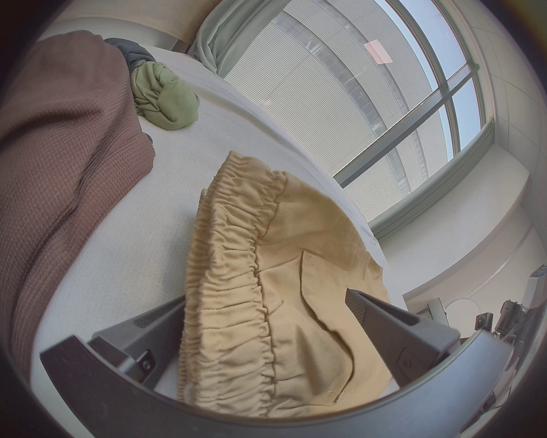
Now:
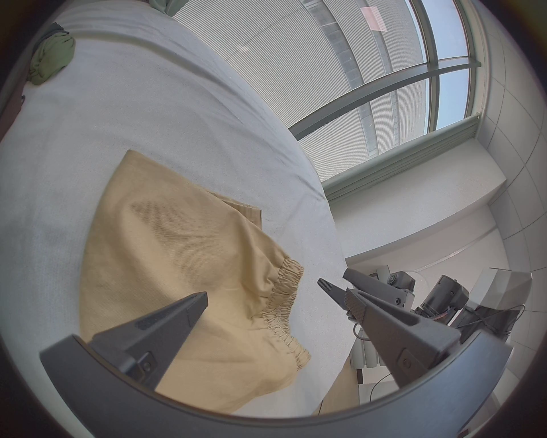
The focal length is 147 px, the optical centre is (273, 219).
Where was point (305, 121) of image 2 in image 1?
[344, 171]
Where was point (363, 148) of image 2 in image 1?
[397, 188]
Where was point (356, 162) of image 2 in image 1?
[393, 202]
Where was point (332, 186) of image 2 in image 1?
[374, 229]
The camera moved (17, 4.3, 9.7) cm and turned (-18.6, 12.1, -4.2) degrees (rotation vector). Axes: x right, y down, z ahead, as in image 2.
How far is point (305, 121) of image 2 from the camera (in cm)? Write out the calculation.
In image 1: (344, 171)
Lens distortion: too large to triangulate
Depth by eye ≈ 112.8 cm
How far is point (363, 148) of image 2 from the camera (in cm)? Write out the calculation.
In image 1: (397, 188)
Lens distortion: too large to triangulate
Depth by eye ≈ 132.0 cm
